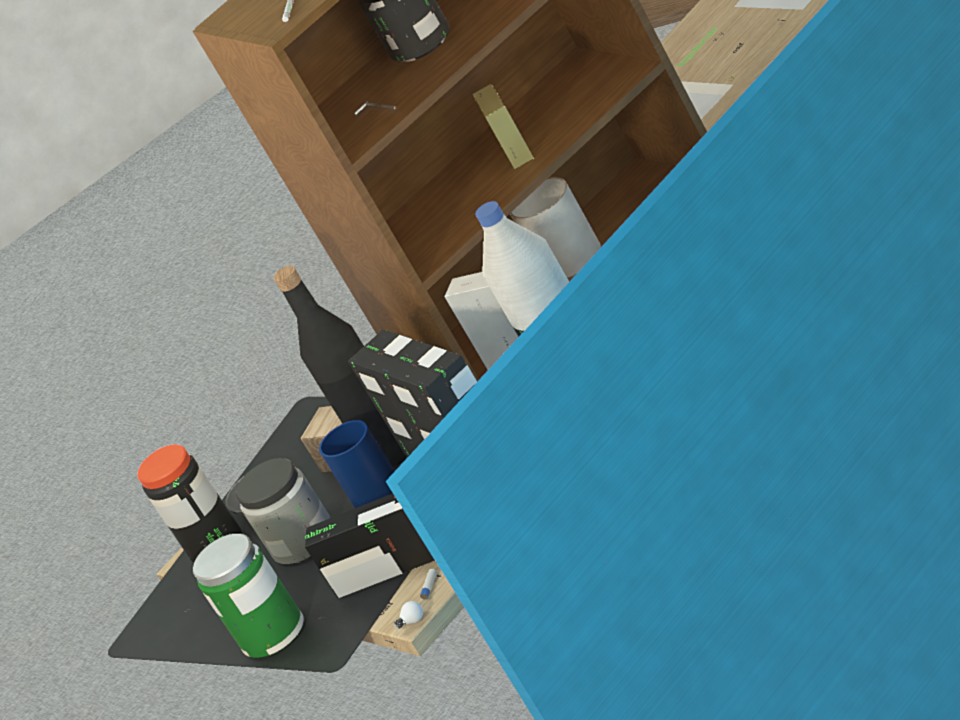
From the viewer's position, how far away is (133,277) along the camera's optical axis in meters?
7.139

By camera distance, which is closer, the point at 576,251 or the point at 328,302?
the point at 576,251

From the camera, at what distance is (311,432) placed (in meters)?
4.292

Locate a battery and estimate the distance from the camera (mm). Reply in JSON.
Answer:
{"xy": [428, 584], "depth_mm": 3998}

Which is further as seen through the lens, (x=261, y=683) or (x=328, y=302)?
(x=328, y=302)

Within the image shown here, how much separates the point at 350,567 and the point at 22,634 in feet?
7.491

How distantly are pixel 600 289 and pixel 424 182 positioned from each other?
0.607 meters

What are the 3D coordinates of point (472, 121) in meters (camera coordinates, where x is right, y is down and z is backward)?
(-0.010, -0.315, -4.386)

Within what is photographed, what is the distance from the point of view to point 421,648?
3953 mm

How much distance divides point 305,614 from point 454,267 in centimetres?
57.5

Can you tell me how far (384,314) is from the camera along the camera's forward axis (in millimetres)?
4288

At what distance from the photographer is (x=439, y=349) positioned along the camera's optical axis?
157.60 inches

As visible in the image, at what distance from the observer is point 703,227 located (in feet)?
12.827

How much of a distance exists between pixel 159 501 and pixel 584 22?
0.852 meters

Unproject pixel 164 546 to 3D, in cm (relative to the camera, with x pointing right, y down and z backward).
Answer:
(-59.1, 34.9, -622.0)

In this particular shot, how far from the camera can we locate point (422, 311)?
418.9cm

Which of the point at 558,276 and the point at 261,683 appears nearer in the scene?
the point at 558,276

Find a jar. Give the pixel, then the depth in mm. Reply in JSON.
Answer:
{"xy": [185, 499], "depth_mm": 4211}

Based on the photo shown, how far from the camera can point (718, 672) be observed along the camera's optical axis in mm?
4010
